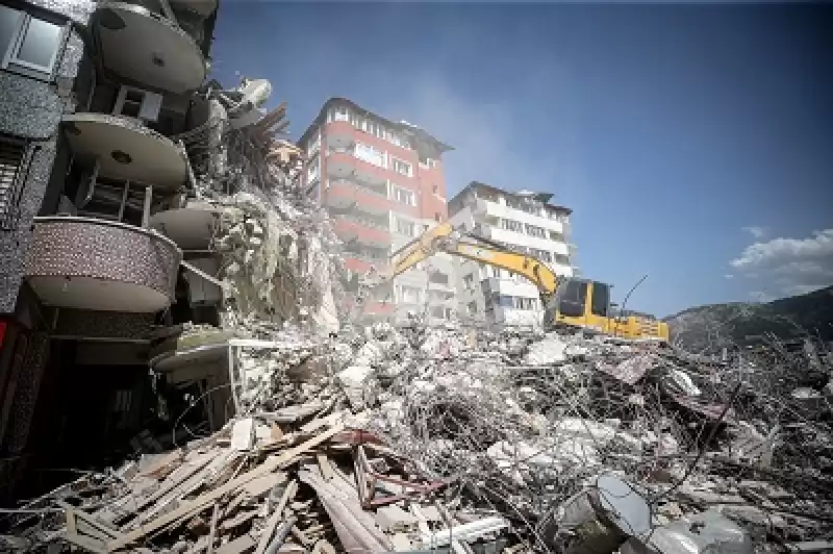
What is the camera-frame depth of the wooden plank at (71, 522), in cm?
563.7
